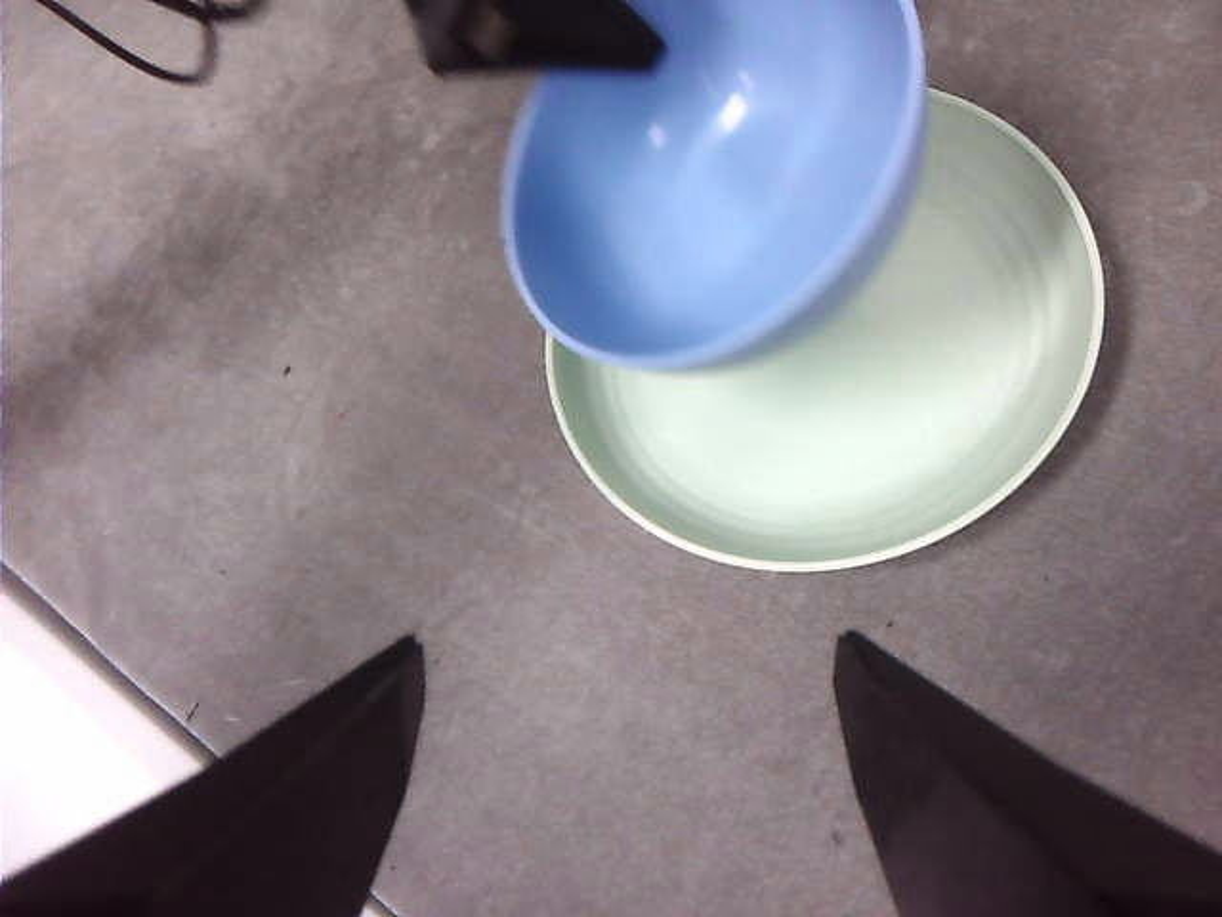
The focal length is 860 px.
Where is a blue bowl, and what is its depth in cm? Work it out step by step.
Pixel: (716, 172)
Edge pixels: (503, 185), (915, 185)
Size in pixels = 915 − 503 = 412 px
Physical size ≈ 12.6 cm
Depth = focal length × physical size / size in pixels = 860 × 12.6 / 412 = 26.3 cm
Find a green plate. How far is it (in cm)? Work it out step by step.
Pixel: (860, 419)
Edge pixels: (624, 514), (1087, 220)
Size in pixels = √((1087 − 624)² + (514 − 220)²) = 548 px
Physical size ≈ 19.0 cm
Depth = focal length × physical size / size in pixels = 860 × 19.0 / 548 = 29.8 cm
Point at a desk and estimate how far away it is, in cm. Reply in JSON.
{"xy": [247, 384], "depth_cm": 41.8}
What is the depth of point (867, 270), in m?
0.233
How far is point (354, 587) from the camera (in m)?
0.364
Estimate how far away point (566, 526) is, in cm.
34.6
